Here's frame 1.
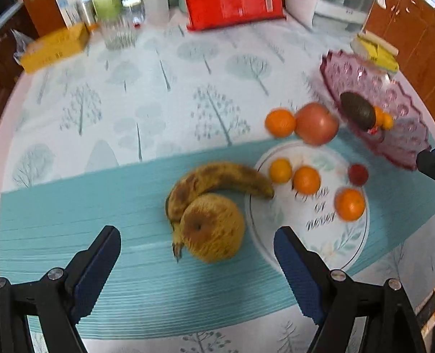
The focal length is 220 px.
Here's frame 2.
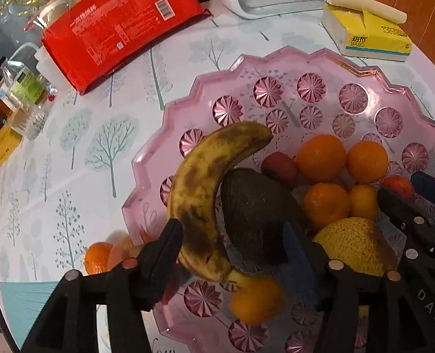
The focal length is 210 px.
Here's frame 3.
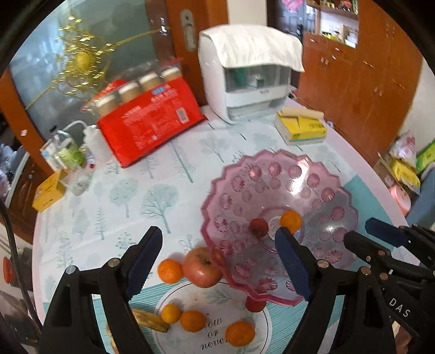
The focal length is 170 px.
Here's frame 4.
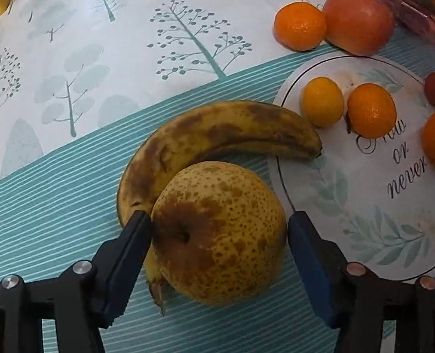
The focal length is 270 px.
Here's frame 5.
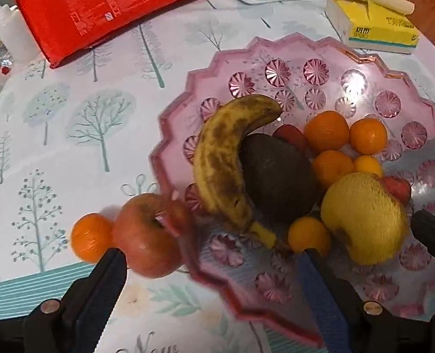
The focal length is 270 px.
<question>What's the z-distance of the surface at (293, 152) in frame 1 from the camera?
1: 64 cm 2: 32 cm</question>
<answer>2</answer>
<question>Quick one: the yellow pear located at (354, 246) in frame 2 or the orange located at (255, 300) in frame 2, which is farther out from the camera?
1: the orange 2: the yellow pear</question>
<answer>1</answer>
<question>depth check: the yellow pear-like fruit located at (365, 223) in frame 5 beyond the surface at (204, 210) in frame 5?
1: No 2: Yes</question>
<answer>1</answer>
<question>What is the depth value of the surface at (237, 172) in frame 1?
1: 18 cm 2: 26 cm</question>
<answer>2</answer>
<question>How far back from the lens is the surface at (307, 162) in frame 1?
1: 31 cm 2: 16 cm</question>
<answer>1</answer>
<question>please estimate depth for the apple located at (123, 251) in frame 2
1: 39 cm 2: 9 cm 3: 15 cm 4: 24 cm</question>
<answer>3</answer>
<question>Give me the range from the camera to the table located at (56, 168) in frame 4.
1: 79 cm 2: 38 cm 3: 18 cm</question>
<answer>3</answer>
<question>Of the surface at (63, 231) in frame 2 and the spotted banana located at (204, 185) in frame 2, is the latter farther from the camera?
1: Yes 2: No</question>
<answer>2</answer>
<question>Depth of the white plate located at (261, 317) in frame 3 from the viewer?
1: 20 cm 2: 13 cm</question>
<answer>1</answer>
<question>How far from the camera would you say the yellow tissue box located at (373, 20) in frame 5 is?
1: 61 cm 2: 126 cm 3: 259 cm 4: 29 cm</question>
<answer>4</answer>
